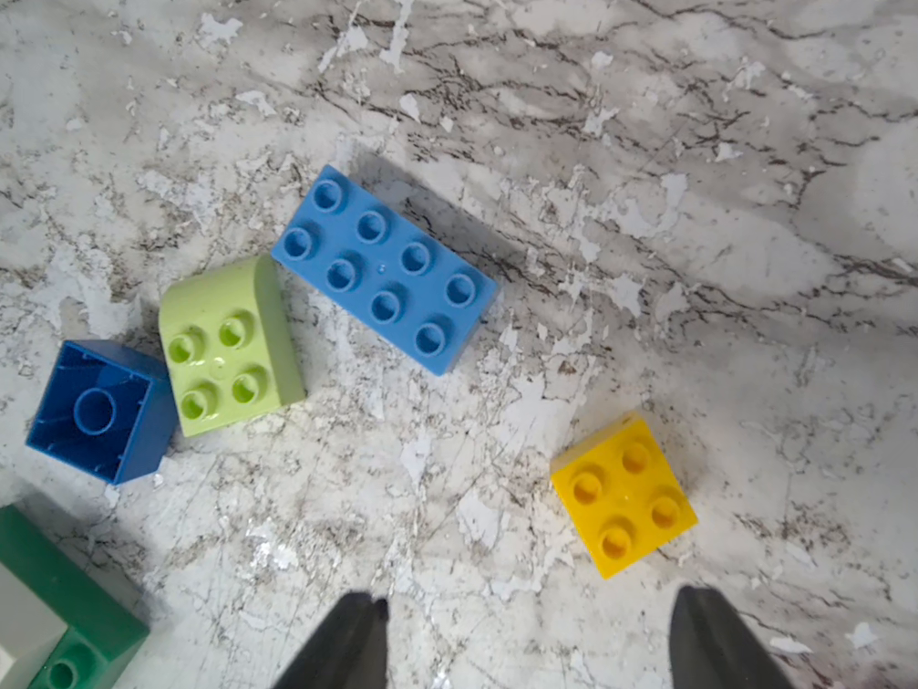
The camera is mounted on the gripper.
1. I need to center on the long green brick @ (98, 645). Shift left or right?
Left
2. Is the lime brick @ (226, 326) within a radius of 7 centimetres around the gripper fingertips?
No
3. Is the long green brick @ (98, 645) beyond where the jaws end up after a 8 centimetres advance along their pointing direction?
No
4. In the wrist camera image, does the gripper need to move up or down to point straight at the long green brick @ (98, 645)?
Down
